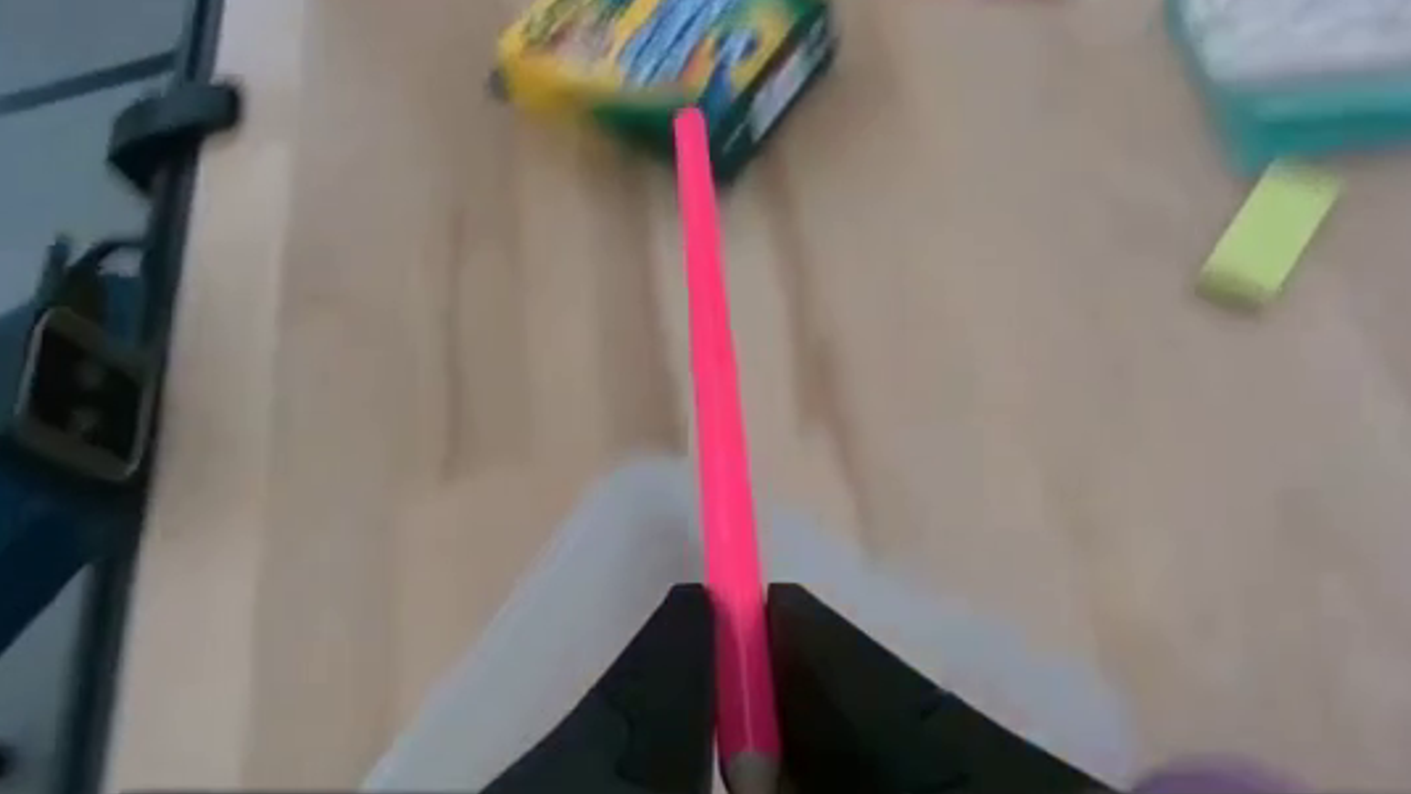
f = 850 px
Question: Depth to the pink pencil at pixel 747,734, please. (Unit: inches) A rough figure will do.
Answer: Around 4 in

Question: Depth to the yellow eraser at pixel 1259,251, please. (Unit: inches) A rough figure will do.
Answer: Around 9 in

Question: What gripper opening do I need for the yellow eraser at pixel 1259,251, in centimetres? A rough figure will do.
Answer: Around 2 cm

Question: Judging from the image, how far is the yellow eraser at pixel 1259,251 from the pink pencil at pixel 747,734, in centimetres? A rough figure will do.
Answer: Around 24 cm

